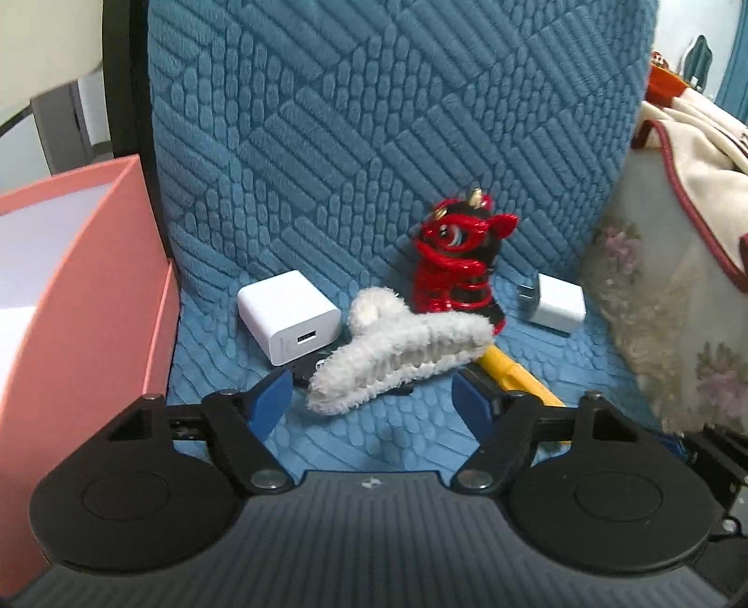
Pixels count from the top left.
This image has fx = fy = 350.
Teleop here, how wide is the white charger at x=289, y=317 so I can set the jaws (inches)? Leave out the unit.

2.1

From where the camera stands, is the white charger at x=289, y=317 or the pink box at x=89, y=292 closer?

pink box

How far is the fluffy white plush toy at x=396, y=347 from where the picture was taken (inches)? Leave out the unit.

7.3

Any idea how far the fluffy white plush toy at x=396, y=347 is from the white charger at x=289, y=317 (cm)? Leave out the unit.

6.6

